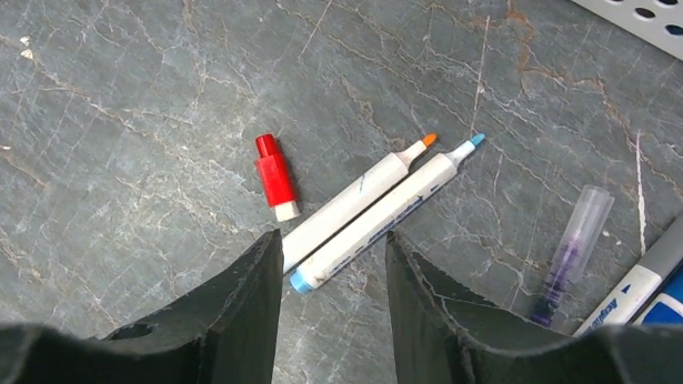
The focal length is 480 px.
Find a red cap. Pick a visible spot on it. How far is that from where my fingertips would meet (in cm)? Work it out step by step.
Where the fingertips would meet: pixel (333, 240), depth ≈ 15.0 cm
Red cap: pixel (270, 163), depth ≈ 22.0 cm
Forward = object depth - fingertip depth = 22.0 - 15.0 = 7.0 cm
Right of the fingertips ≈ -3.0 cm
Down from the fingertips ≈ -2.7 cm
Total distance = sqrt(forward^2 + right^2 + down^2) = sqrt(7.0^2 + (-3.0)^2 + (-2.7)^2) = 8.1 cm
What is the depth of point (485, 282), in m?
0.225
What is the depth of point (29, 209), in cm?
24.0
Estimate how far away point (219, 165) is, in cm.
23.5
